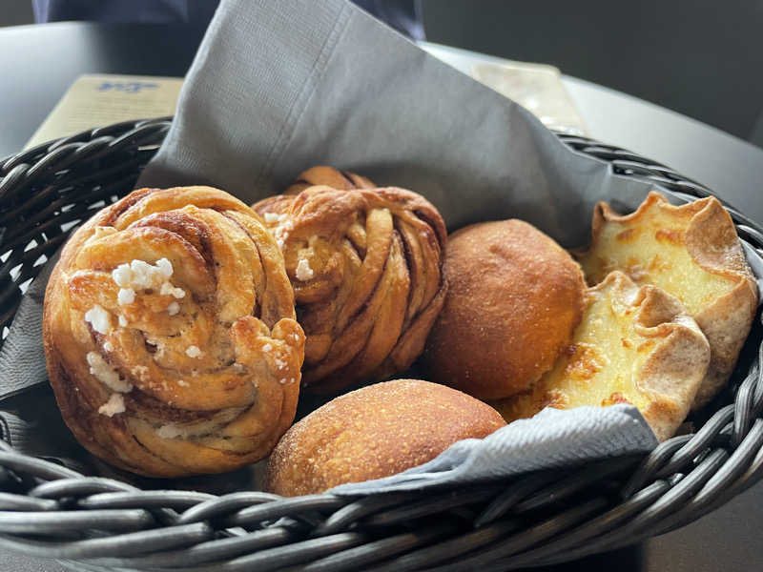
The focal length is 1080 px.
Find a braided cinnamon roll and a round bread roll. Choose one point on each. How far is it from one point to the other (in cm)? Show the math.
Braided cinnamon roll: at (175, 333), depth ≈ 34.9 cm
Round bread roll: at (374, 435), depth ≈ 34.1 cm
Gap across the image ≈ 7.2 cm
Depth gap = 34.9 − 34.1 = 0.8 cm
Straight-line distance = √(gap across the image² + depth gap²) = √(7.2² + 0.8²) = 7.2 cm
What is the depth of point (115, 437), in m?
0.352
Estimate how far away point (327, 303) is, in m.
0.390
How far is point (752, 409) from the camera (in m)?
0.340
